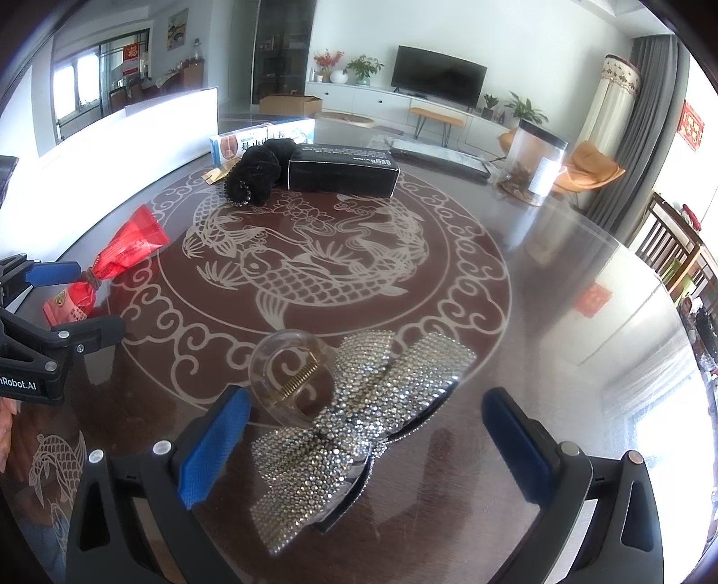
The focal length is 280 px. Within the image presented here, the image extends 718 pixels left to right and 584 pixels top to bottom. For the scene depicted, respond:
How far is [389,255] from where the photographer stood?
0.662 ft

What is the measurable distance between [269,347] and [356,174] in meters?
0.18

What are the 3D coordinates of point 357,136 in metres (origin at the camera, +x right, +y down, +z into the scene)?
(-0.010, -0.292, 0.404)

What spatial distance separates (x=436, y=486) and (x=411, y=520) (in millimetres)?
20

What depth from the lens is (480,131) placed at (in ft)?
6.64

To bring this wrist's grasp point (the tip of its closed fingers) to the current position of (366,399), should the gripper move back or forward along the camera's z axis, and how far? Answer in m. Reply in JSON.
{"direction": "back", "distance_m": 0.024}

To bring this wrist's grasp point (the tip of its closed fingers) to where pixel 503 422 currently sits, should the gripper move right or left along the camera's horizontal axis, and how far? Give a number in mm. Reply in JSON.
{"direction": "right", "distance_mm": 50}

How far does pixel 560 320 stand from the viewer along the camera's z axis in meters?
0.19

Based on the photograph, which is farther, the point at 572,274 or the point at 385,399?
the point at 572,274

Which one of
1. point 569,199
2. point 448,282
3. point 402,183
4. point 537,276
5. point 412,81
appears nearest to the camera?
point 448,282

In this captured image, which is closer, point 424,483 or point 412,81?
point 424,483

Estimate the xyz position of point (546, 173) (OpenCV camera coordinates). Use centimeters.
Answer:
(26.5, -19.5, 30.0)

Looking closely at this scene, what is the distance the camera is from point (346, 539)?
0.281ft

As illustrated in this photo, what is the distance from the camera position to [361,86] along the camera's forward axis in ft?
7.04

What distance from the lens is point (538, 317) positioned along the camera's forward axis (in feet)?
0.61

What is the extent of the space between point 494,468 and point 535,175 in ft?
1.25

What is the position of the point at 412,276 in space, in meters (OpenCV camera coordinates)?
(0.034, -0.022, 0.191)

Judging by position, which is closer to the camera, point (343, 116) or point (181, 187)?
point (181, 187)

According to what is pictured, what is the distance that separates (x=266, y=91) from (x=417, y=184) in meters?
3.57

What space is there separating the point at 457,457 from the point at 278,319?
0.12 m

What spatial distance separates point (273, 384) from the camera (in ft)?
0.42

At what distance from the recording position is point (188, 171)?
269 mm

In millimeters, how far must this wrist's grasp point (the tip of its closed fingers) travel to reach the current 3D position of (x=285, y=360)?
43

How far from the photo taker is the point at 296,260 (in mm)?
185

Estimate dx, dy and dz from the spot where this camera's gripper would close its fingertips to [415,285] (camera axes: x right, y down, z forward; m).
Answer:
(0.034, -0.052, 0.057)

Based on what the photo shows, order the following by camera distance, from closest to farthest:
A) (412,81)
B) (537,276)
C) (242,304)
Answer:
1. (242,304)
2. (537,276)
3. (412,81)

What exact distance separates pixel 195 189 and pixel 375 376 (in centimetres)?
27.4
